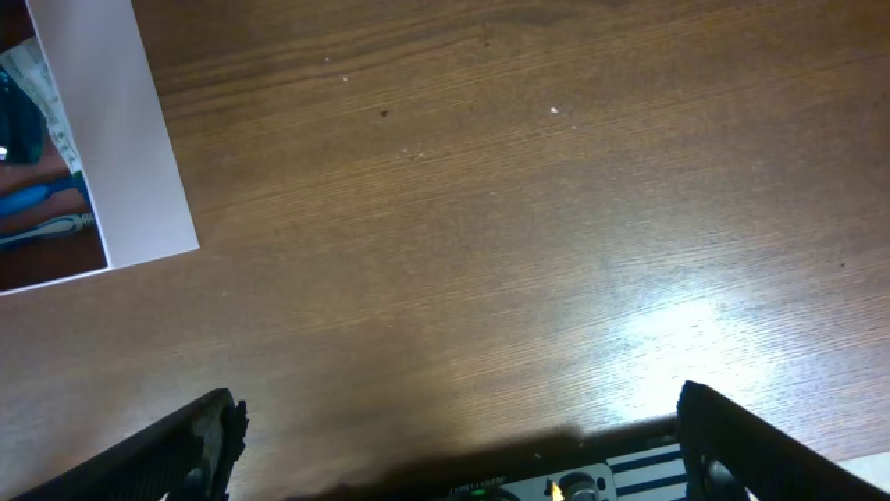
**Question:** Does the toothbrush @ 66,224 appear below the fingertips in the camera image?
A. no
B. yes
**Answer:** A

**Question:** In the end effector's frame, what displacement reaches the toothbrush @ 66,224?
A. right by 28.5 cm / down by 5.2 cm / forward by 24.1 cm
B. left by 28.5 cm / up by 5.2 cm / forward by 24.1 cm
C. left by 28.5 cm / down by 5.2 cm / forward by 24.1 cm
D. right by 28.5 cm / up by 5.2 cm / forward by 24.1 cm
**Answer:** C

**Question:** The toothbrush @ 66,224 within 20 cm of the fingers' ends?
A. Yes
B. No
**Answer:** B

